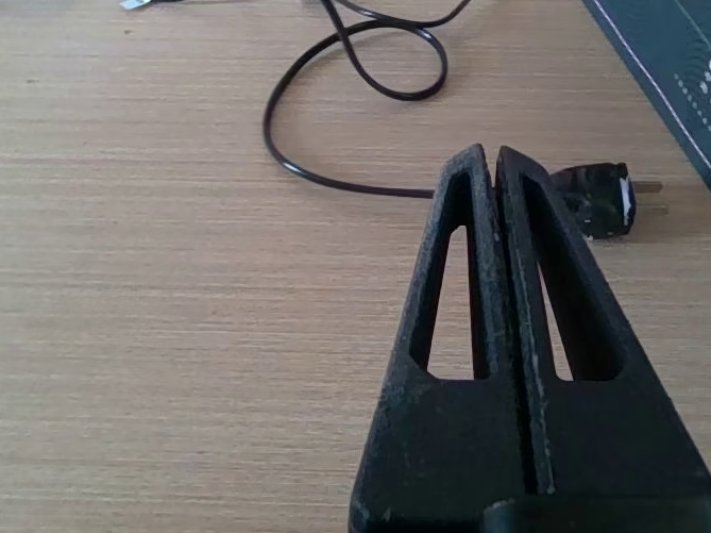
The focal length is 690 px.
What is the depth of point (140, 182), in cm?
31.0
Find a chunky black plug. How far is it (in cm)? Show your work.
Location: (603, 199)
Edge pixels: (589, 163), (604, 239)
Apparent span = √((604 - 589)² + (239 - 163)²) = 77 px
True span ≈ 3.2 cm
Distance = focal length × true span / apparent span = 690 × 3.2 / 77 = 28.7 cm
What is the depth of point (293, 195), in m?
0.30
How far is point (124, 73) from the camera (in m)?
0.36
